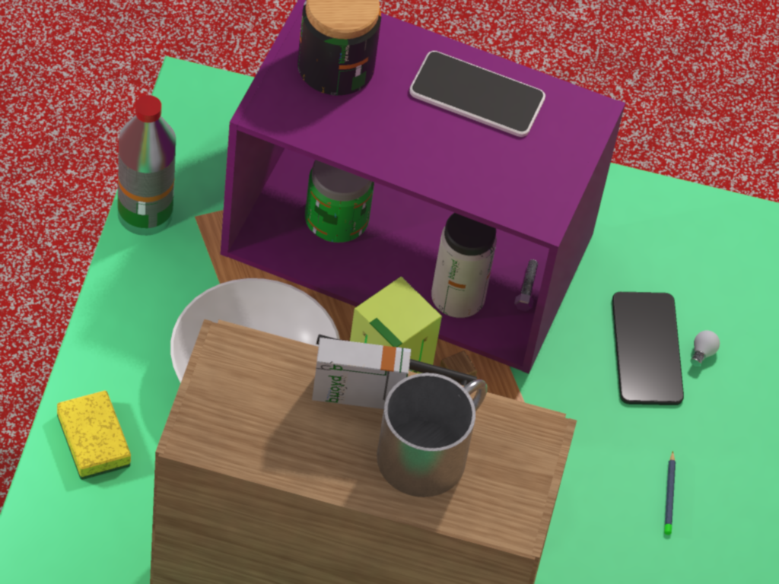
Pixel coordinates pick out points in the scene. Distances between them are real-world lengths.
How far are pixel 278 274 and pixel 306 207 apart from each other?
0.088 m

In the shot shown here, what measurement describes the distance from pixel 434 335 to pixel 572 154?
255 mm

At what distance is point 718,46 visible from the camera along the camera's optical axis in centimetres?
470.8

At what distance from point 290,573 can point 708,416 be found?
670 millimetres

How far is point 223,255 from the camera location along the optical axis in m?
3.558

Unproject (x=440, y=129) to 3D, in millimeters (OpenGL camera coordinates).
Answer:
(58, 182, -3366)

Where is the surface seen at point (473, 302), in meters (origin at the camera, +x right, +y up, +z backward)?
(0.098, -0.012, -3.499)

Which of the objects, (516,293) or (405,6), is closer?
(516,293)

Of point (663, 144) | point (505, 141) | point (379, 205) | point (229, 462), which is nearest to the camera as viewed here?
point (229, 462)

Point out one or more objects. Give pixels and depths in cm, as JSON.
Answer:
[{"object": "bolt", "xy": [525, 296], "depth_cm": 353.0}, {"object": "bulb", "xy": [704, 347], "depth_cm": 351.6}]

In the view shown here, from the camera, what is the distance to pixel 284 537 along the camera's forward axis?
9.786ft

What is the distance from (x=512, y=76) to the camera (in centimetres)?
341.7

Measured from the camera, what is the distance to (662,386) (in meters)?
3.501

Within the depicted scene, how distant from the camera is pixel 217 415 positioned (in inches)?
116.19

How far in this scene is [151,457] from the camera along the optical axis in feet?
11.146

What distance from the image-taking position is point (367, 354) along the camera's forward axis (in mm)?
2921

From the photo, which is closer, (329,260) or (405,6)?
(329,260)

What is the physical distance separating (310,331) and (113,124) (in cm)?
113.1
